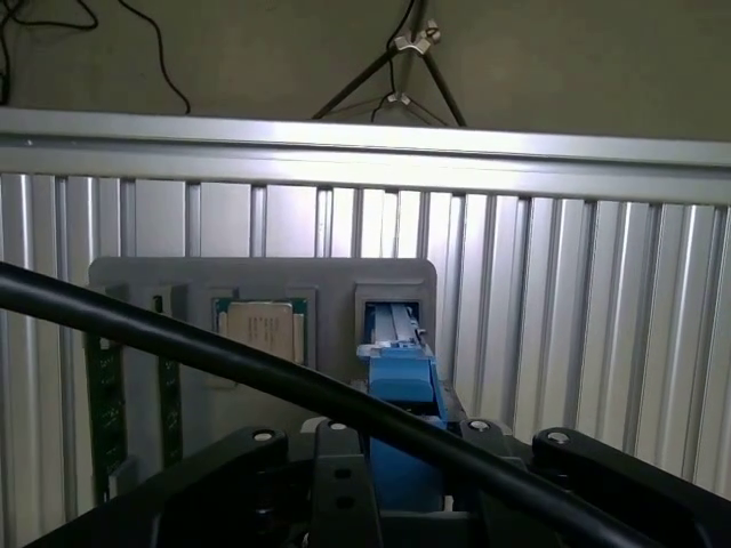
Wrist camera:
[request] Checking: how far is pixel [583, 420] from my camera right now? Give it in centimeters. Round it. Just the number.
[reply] 28
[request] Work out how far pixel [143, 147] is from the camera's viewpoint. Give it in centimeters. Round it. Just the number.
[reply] 27
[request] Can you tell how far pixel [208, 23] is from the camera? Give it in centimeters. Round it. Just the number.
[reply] 108
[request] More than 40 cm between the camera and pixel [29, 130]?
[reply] No.
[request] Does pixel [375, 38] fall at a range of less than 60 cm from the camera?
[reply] No.
